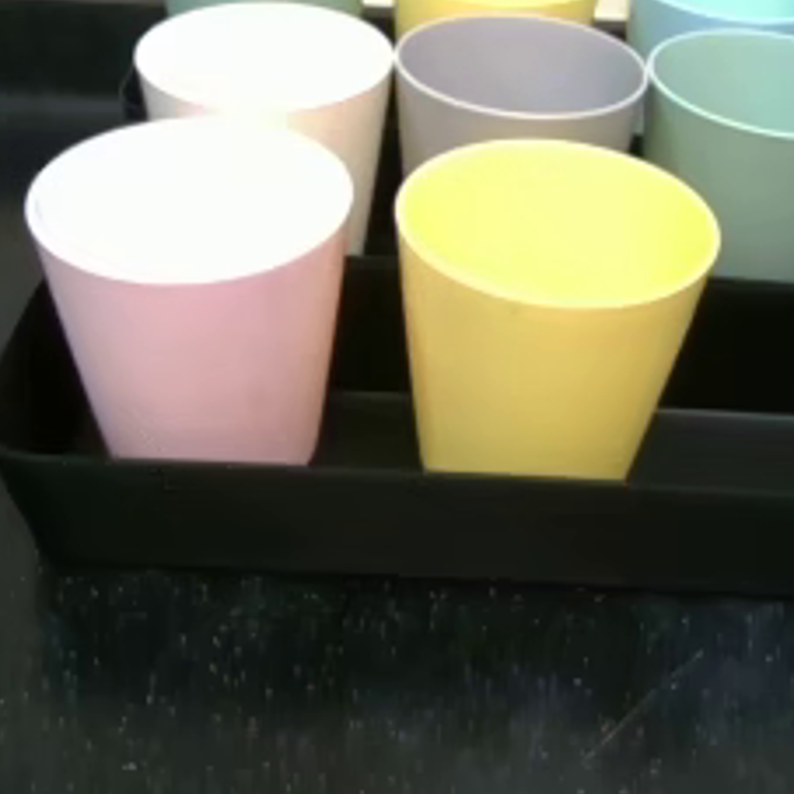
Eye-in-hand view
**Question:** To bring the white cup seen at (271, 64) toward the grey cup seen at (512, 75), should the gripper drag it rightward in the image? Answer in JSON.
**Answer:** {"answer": "yes"}

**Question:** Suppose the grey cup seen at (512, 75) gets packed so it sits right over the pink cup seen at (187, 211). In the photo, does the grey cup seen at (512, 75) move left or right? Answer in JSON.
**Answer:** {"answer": "left"}

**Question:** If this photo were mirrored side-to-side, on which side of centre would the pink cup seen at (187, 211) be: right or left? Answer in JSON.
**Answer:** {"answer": "right"}

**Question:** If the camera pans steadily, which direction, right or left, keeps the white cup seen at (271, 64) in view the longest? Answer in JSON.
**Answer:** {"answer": "left"}

